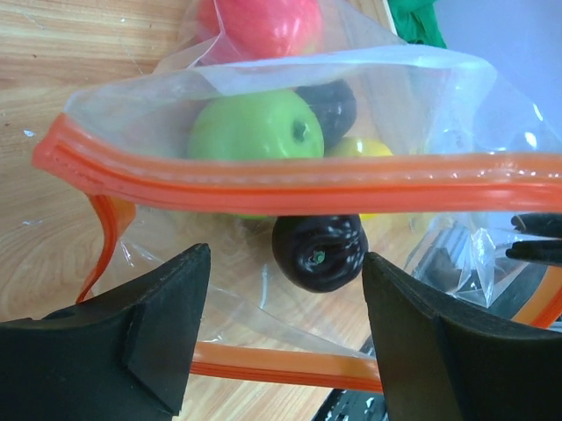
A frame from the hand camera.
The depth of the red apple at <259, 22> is 19.8 centimetres.
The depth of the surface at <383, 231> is 40.8 centimetres.
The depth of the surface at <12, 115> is 14.6 centimetres.
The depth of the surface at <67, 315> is 7.2 centimetres.
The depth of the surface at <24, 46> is 15.4 centimetres.
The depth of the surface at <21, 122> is 14.8 centimetres.
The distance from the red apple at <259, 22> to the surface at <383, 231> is 28.1 centimetres.
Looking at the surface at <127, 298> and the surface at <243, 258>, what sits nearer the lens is the surface at <127, 298>.
